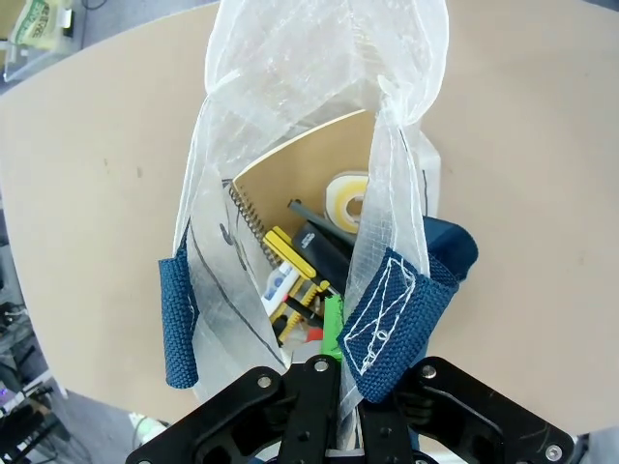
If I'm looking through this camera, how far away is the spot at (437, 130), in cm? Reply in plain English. The camera sees the spot at (437, 130) at a depth of 32.2 cm.
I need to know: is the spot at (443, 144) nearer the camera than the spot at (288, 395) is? nope
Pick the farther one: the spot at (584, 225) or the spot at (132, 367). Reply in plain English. Ranking the spot at (584, 225) and the spot at (132, 367) by depth, the farther comes out as the spot at (132, 367).
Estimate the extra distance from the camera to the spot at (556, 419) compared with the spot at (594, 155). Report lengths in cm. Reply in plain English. The spot at (556, 419) sits deeper in the scene than the spot at (594, 155), by 5.9 cm.
